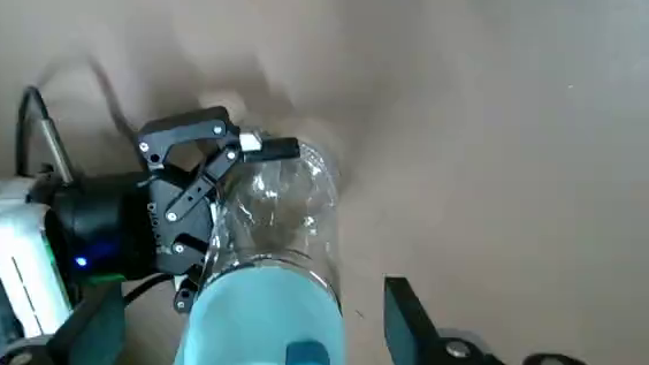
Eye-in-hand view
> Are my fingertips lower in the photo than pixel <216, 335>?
No.
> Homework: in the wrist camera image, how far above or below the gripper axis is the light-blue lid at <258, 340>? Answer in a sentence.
Shift 1.6 cm down to line up.
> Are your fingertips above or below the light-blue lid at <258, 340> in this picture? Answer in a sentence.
In the picture, the fingertips are above the light-blue lid at <258, 340>.
